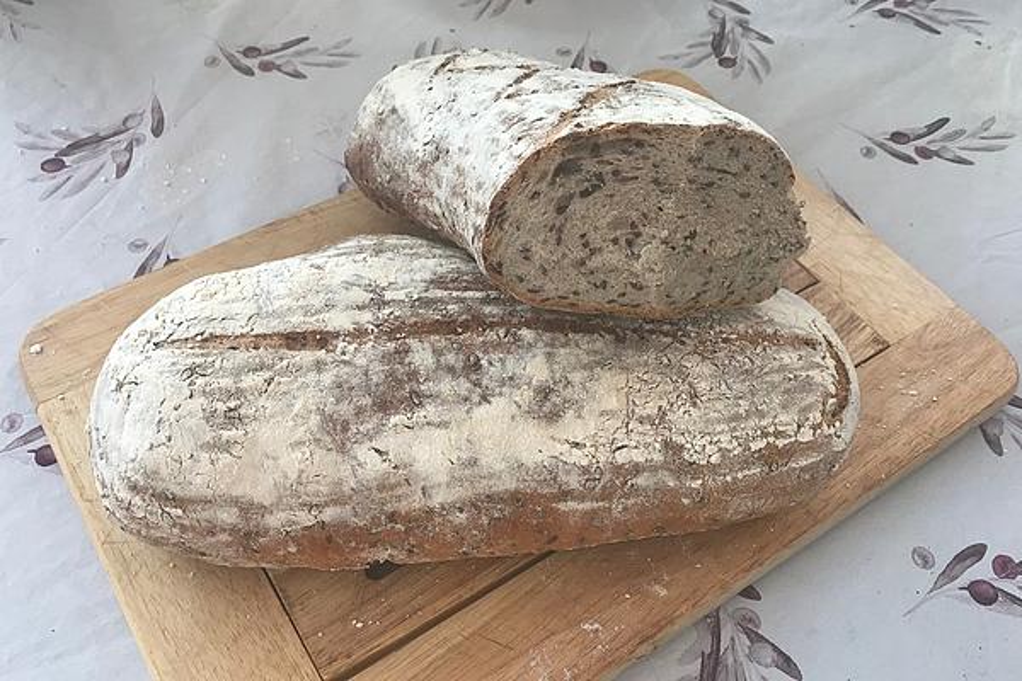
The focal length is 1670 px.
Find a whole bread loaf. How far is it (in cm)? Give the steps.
Pixel: (452, 414)
Opposite edges: (91, 414), (854, 414)
Size in pixels = 854 - 91 = 763 px
Actual size ~ 29.0 cm
Depth = focal length * actual size / size in pixels = 1670 * 29.0 / 763 = 63.5 cm
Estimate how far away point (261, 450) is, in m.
0.624
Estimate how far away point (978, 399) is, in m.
0.710
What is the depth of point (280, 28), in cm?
90.6
